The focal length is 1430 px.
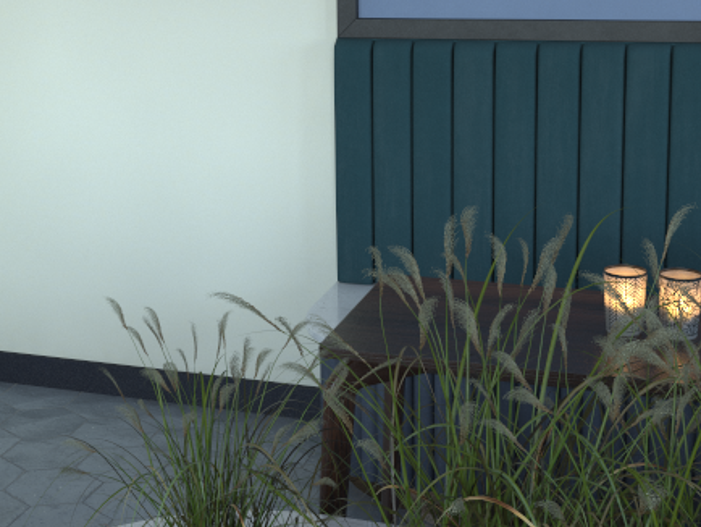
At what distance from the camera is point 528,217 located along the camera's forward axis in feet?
12.9

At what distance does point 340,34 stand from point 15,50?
1.06 metres

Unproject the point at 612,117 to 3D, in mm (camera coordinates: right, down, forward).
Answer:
(674, -382, 3807)

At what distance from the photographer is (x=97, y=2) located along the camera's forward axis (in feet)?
13.8

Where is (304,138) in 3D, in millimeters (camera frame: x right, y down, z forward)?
(-133, -361, 4142)

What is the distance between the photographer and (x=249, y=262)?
4.30 meters

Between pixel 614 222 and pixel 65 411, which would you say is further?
pixel 65 411

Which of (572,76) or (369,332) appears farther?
(572,76)

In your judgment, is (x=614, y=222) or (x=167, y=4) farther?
(x=167, y=4)

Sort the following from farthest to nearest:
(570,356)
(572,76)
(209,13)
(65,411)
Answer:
(65,411) > (209,13) > (572,76) > (570,356)

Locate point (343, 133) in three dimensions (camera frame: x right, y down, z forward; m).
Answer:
(-0.02, -0.36, 4.02)

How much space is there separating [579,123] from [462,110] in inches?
12.0

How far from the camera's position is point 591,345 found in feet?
8.95

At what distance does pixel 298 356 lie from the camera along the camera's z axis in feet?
14.2

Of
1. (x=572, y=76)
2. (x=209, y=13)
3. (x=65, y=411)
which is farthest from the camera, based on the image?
(x=65, y=411)

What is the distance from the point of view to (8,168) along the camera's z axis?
4.45 meters

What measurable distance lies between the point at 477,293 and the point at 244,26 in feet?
4.64

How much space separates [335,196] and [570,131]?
71 cm

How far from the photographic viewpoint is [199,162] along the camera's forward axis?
14.0ft

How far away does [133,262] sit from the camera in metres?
4.41

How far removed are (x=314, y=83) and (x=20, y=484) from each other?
1387mm

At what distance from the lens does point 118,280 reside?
175 inches

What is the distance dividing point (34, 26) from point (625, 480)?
215 centimetres
